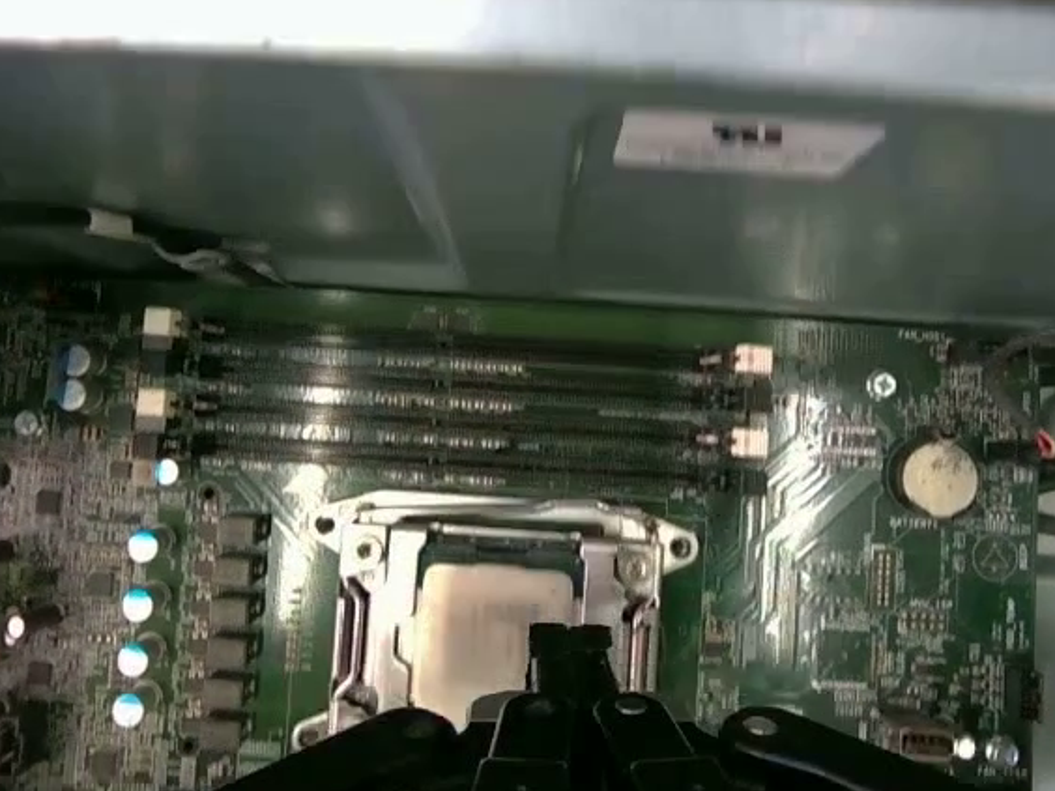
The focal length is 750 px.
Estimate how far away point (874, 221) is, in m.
0.115
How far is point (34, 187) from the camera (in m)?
0.135
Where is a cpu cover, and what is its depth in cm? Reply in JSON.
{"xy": [361, 580], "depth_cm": 19.3}
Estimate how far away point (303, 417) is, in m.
0.197
